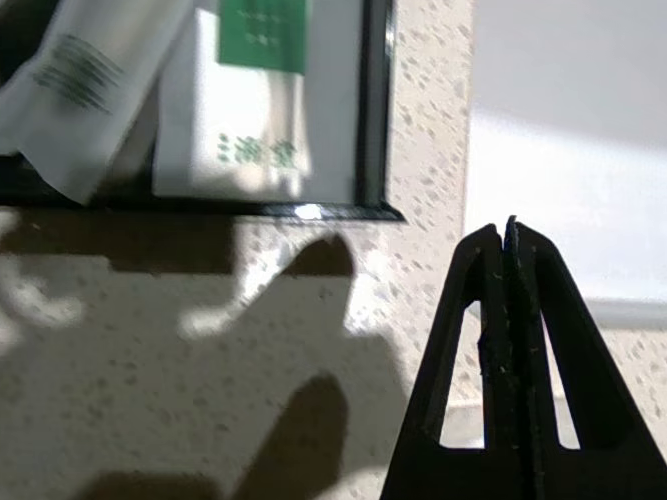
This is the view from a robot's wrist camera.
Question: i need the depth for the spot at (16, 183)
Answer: 22.7 centimeters.

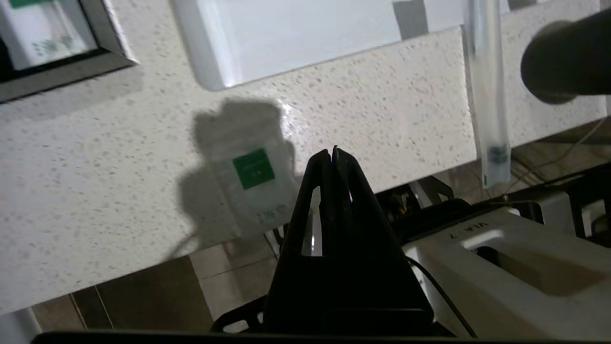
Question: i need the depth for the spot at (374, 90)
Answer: 28.3 centimeters.

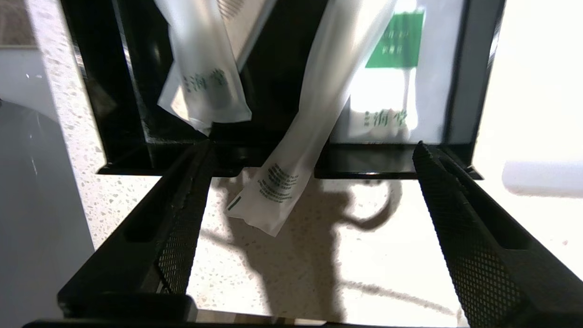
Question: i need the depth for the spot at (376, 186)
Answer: 21.7 centimeters.

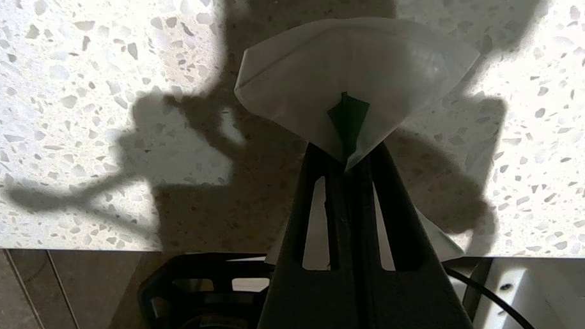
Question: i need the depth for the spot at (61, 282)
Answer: 63.6 centimeters.

